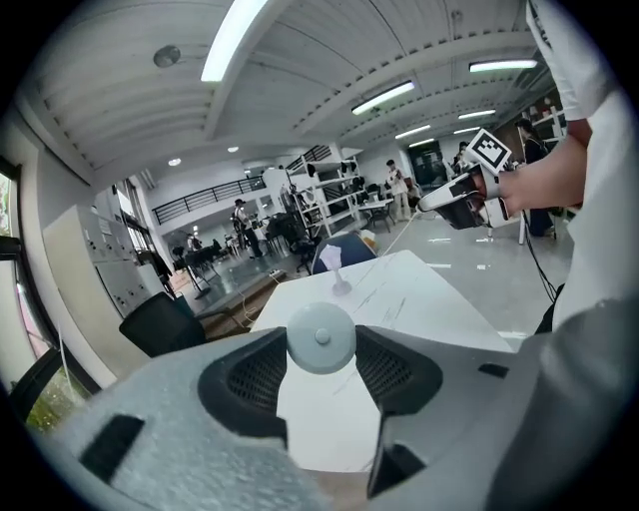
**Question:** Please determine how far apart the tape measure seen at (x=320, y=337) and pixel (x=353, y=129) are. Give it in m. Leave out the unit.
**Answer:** 5.201

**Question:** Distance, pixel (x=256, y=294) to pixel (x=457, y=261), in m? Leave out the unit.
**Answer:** 2.833

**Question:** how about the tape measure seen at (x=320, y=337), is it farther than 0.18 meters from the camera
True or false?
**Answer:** false

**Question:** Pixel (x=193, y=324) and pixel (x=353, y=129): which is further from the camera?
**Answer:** pixel (x=353, y=129)

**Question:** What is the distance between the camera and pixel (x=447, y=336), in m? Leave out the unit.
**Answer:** 0.248

